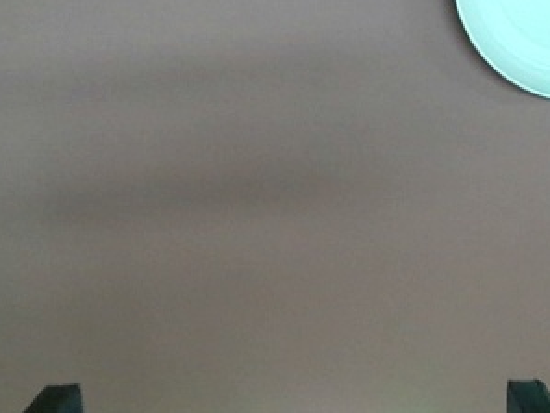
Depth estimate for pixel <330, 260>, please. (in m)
0.679 m

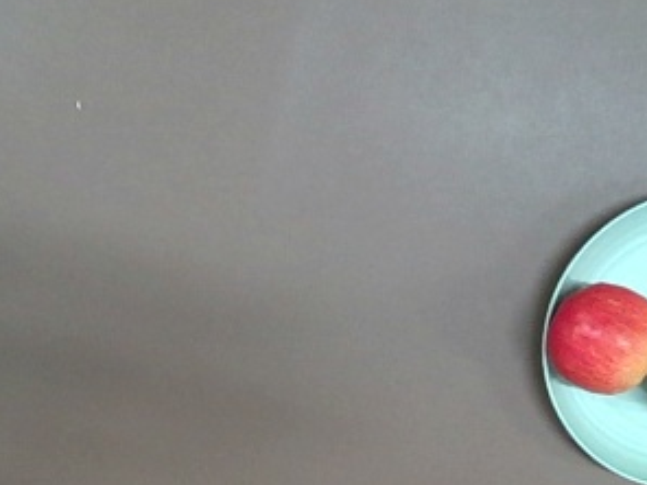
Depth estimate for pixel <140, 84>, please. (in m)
0.649 m

